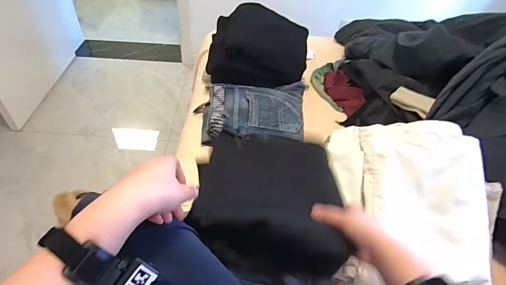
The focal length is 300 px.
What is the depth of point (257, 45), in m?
1.037
